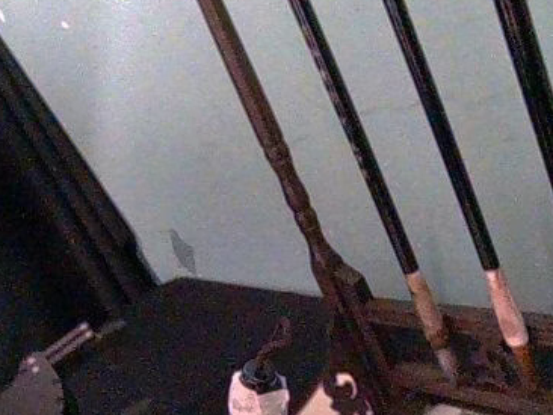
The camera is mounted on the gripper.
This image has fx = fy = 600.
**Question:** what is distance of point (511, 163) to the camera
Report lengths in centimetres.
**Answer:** It's about 37.6cm away.

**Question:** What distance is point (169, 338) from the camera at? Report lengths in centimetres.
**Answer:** Roughly 69.6cm from the viewpoint.

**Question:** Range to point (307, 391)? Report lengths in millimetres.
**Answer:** I'd estimate 472mm.

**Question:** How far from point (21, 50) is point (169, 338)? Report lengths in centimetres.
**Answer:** About 45.8cm.

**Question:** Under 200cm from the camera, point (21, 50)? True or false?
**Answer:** true

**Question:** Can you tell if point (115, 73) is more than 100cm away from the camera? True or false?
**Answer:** false

